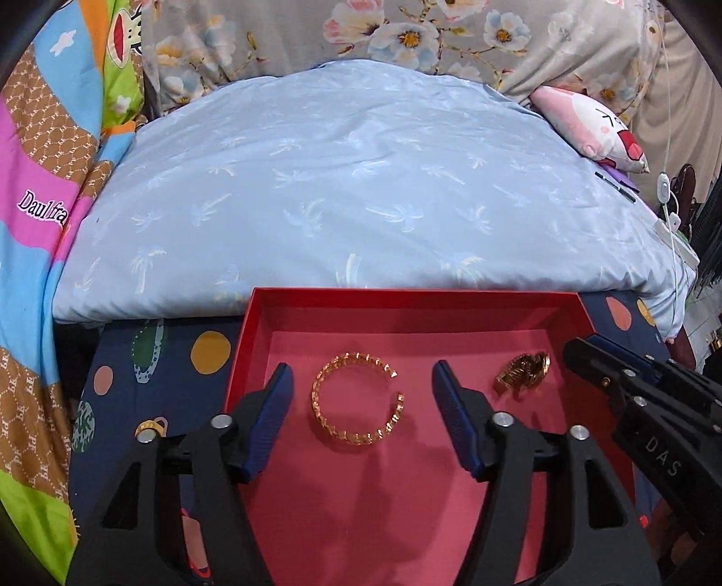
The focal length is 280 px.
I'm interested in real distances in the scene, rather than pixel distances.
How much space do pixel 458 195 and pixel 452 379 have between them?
225 mm

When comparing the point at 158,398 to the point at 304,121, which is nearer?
the point at 158,398

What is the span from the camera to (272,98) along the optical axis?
20.11 inches

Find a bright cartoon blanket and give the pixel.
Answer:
(40, 226)

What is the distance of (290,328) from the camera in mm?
191

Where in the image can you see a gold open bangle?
(356,406)

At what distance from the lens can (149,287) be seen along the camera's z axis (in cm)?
17.3

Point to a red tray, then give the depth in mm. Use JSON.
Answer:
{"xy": [405, 295], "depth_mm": 168}

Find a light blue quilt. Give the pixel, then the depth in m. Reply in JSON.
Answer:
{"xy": [361, 180], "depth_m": 0.268}

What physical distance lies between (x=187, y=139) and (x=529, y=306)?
541 mm

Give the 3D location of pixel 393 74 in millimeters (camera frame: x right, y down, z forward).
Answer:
(93, -632, 616)

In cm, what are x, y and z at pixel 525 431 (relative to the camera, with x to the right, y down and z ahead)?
(4.9, 4.1, 6.5)

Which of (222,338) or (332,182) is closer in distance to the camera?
(222,338)

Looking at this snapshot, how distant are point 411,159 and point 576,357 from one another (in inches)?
11.18

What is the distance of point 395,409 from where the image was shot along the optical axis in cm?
16.1

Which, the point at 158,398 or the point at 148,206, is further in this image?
the point at 148,206

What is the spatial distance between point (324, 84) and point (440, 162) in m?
0.512

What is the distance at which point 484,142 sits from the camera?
39.8 centimetres

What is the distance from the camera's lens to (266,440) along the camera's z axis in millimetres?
76

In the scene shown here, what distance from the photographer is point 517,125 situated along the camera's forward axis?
557 millimetres

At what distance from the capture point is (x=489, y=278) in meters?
0.194
